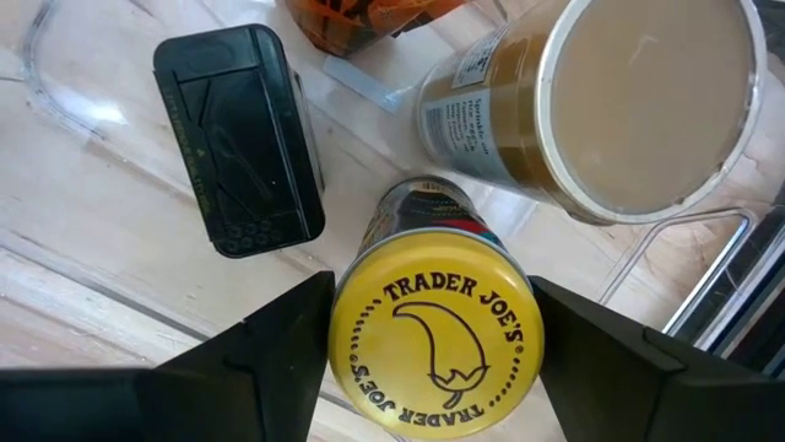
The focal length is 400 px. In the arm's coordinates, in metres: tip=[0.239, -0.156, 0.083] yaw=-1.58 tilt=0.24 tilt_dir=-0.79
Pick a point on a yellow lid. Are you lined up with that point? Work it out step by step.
Yellow lid: at (437, 338)
Where the gripper would land: (431, 289)
Offset right in the picture ≈ -0.005 m
Offset up in the picture ≈ -0.002 m
Picture right, in the arm's axes = (cos(yaw), sin(yaw)) = (cos(-1.58), sin(-1.58)) = (-0.009, -1.000)
Picture up, in the arm's axes = (-sin(yaw), cos(yaw)) = (1.000, -0.009)
Move = offset right × picture right + offset up × picture up = -0.005 × (-0.009, -1.000) + (-0.002) × (1.000, -0.009) = (-0.002, 0.005) m
Goal = tip + move = (0.239, -0.156) + (-0.002, 0.005) = (0.237, -0.151) m
Length of the move = √((-0.002)² + 0.005²) = 0.005 m
Lined up (within 0.02 m)? 0.005 < 0.02, so yes
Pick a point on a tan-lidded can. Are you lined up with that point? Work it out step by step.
Tan-lidded can: at (638, 100)
Where the gripper would land: (431, 289)
Offset right in the picture ≈ 0.040 m
Offset up in the picture ≈ 0.048 m
Picture right, in the arm's axes = (cos(yaw), sin(yaw)) = (cos(-1.58), sin(-1.58)) = (-0.009, -1.000)
Picture up, in the arm's axes = (-sin(yaw), cos(yaw)) = (1.000, -0.009)
Move = offset right × picture right + offset up × picture up = 0.040 × (-0.009, -1.000) + 0.048 × (1.000, -0.009) = (0.048, -0.040) m
Goal = tip + move = (0.239, -0.156) + (0.048, -0.040) = (0.287, -0.196) m
Length of the move = √(0.048² + (-0.040)²) = 0.062 m
Lined up (within 0.02 m)? 0.062 ≥ 0.02, so no
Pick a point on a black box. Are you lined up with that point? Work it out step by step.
Black box: at (239, 140)
Where the gripper would land: (431, 289)
Offset right in the picture ≈ -0.049 m
Offset up in the picture ≈ 0.040 m
Picture right, in the arm's axes = (cos(yaw), sin(yaw)) = (cos(-1.58), sin(-1.58)) = (-0.009, -1.000)
Picture up, in the arm's axes = (-sin(yaw), cos(yaw)) = (1.000, -0.009)
Move = offset right × picture right + offset up × picture up = -0.049 × (-0.009, -1.000) + 0.040 × (1.000, -0.009) = (0.040, 0.049) m
Goal = tip + move = (0.239, -0.156) + (0.040, 0.049) = (0.279, -0.107) m
Length of the move = √(0.040² + 0.049²) = 0.063 m
Lined up (within 0.02 m)? 0.063 ≥ 0.02, so no
